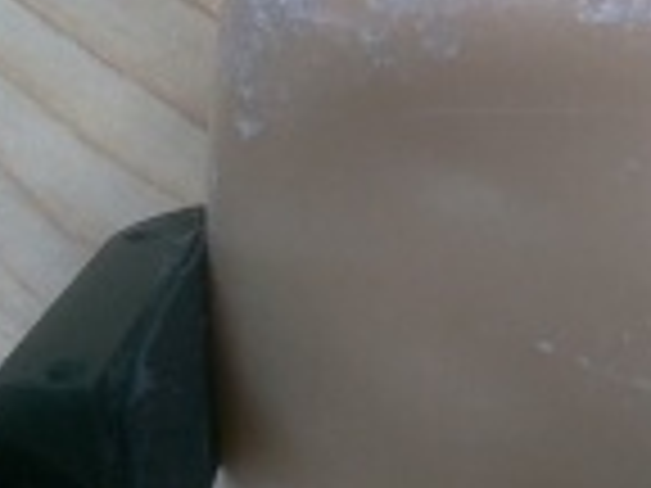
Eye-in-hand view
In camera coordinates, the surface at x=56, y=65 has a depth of 11.6 cm.
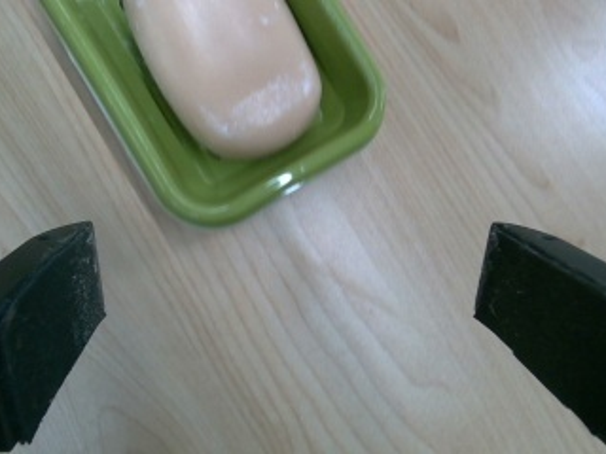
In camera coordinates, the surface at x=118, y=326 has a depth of 16.4 cm.
